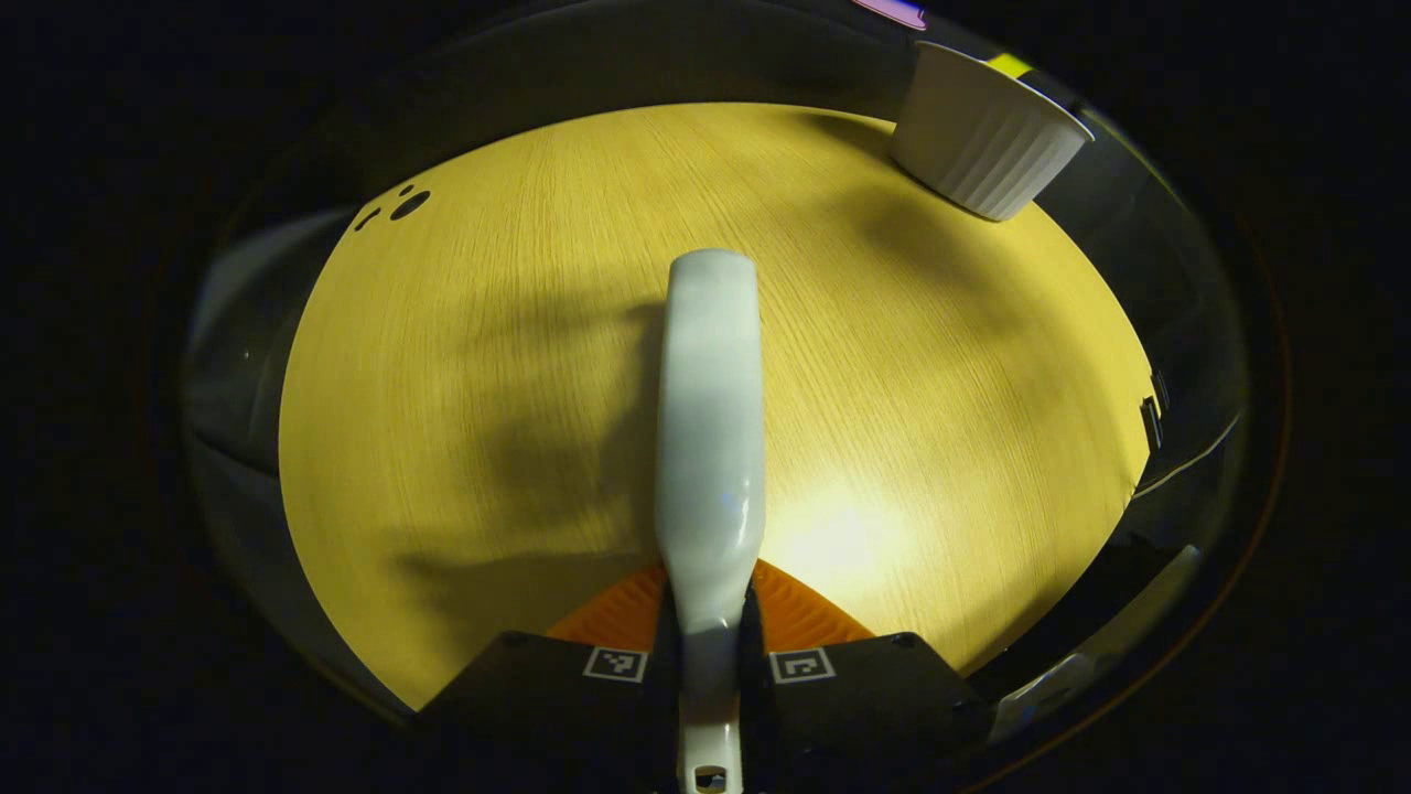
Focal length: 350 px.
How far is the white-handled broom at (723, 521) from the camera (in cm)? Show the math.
True size ≈ 3.5 cm
Opposite edges: (656, 521), (764, 521)
Apparent size = 764 - 656 = 108 px
Depth = focal length × true size / apparent size = 350 × 3.5 / 108 = 11.3 cm
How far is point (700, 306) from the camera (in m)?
0.128
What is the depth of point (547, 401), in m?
0.164
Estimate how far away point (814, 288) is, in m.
0.189
